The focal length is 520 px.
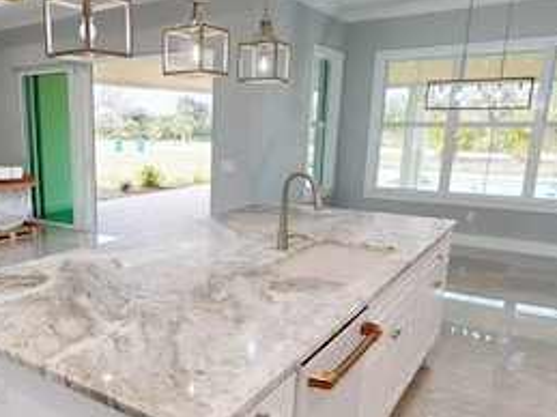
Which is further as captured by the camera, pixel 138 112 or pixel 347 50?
pixel 138 112

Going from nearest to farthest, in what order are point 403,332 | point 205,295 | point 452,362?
point 205,295
point 403,332
point 452,362

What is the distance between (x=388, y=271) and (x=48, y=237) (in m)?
4.97

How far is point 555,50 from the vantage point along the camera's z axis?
6250 mm

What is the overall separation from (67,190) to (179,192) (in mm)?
4537

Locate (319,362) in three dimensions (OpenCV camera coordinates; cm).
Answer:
(9, 42, 147)

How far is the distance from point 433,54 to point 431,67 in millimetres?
185

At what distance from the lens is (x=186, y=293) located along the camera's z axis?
1.74 meters

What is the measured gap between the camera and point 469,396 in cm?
306

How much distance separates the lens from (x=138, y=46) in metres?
5.50

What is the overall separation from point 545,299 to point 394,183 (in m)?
2.57

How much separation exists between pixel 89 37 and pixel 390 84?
564 centimetres

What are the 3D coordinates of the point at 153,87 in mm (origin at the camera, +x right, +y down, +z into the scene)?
(-2699, -2523, 10761)

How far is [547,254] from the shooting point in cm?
647

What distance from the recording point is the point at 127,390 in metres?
1.08

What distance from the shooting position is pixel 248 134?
5034mm

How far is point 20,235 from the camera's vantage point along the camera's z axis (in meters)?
5.86

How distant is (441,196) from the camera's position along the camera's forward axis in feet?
22.5

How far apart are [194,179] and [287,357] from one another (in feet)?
37.8

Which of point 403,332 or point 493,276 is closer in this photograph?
point 403,332

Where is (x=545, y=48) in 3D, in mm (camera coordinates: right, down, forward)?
(2582, -1610, 6271)

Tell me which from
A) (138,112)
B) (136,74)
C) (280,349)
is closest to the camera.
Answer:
(280,349)

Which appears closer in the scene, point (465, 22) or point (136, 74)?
point (465, 22)
